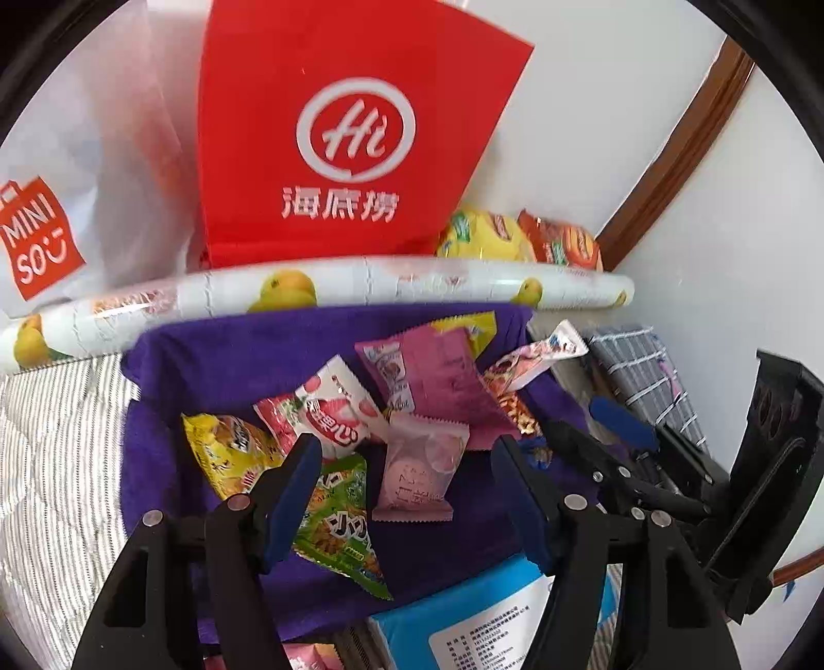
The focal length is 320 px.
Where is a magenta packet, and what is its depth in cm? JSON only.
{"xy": [438, 382], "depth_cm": 19.9}
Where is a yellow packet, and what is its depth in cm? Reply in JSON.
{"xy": [227, 454], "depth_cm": 13.6}
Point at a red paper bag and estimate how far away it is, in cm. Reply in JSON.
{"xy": [350, 134], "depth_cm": 17.7}
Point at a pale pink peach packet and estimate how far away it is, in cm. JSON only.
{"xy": [420, 469], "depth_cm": 19.1}
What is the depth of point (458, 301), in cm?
28.3
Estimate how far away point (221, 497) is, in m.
0.148
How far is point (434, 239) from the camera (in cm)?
29.9
